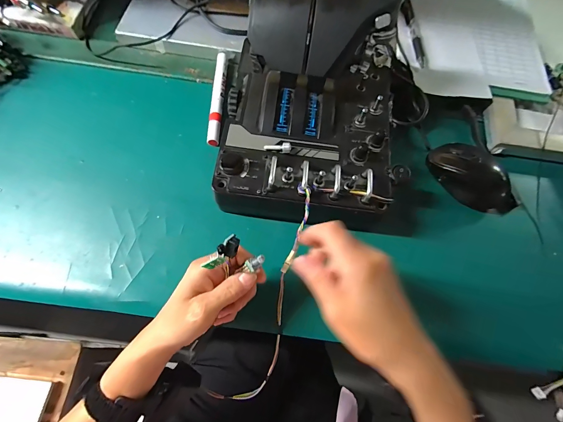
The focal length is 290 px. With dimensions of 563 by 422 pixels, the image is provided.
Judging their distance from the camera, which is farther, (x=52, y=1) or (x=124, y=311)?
(x=52, y=1)

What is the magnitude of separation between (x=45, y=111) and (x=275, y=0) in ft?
1.055

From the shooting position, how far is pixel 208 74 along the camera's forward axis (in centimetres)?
41.2

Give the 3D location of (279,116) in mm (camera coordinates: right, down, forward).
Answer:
(-3, -103, 323)

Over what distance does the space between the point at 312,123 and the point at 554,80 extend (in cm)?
36.6

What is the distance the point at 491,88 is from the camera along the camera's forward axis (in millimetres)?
397

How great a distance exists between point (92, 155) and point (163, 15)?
24.4 centimetres

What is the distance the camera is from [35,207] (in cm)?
32.3

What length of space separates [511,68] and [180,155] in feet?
1.542

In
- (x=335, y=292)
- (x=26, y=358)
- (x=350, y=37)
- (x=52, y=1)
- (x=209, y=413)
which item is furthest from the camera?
(x=26, y=358)

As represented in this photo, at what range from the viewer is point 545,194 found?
36.6 centimetres

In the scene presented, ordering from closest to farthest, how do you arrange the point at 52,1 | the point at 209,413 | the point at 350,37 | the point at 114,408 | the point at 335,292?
the point at 335,292 → the point at 114,408 → the point at 350,37 → the point at 209,413 → the point at 52,1

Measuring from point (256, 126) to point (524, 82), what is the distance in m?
0.378

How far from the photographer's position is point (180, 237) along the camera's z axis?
1.043 ft

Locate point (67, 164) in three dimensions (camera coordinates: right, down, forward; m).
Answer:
(-0.254, -0.055, 0.344)

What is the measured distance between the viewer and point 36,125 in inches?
14.39

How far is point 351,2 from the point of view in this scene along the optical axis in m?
0.285

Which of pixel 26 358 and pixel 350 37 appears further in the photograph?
pixel 26 358

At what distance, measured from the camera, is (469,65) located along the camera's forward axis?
16.38 inches

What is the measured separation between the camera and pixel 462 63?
417 mm

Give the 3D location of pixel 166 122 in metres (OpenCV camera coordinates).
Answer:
(-0.149, -0.113, 0.378)

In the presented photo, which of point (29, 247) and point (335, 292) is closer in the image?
point (335, 292)

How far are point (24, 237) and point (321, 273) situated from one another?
0.320 meters
